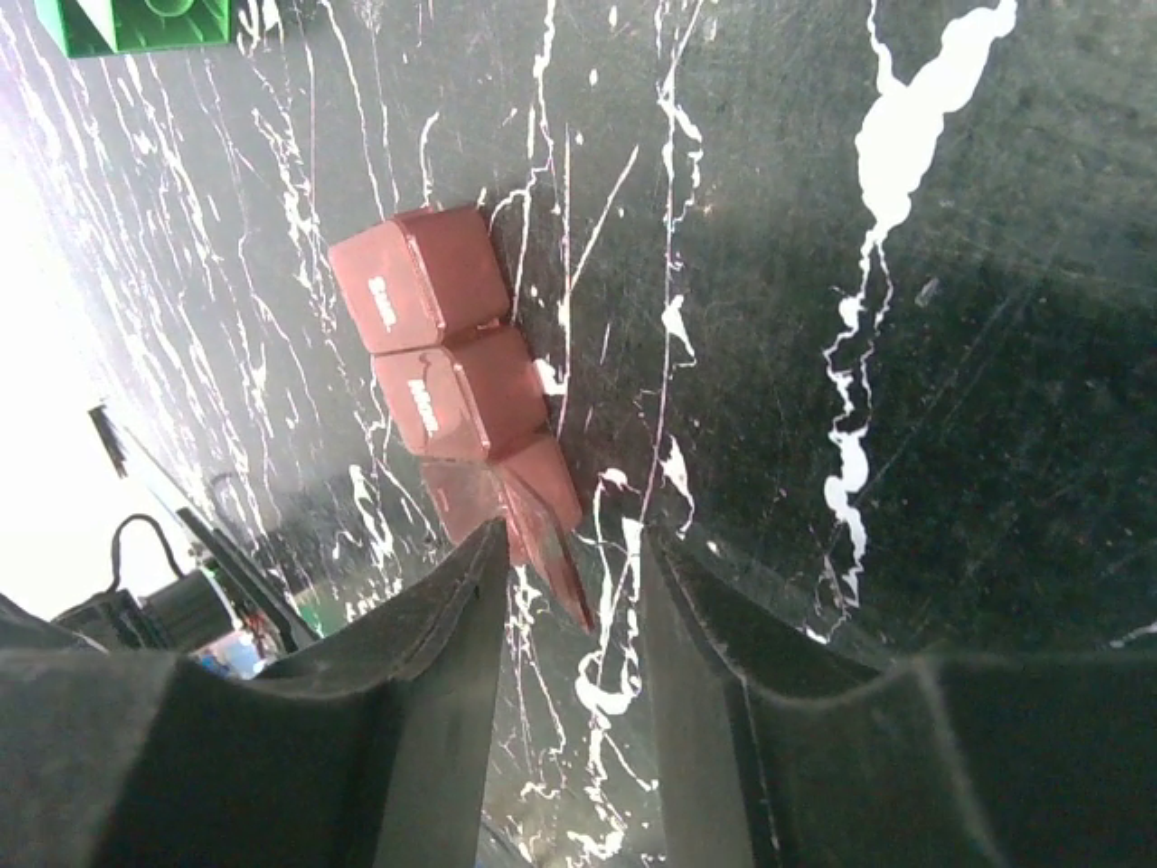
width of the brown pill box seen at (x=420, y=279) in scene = 2.7 cm
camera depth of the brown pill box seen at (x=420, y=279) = 15.0 cm
